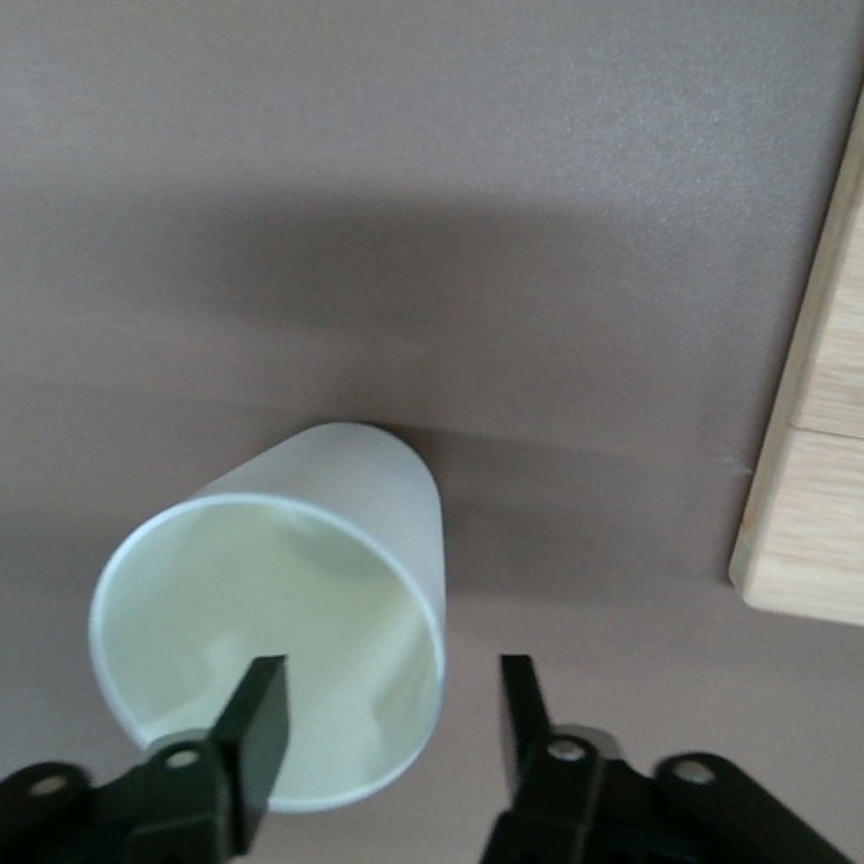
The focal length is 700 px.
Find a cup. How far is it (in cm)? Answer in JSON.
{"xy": [303, 557], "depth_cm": 21.3}
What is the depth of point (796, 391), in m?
0.179
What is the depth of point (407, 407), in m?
0.204
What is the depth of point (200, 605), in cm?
17.6
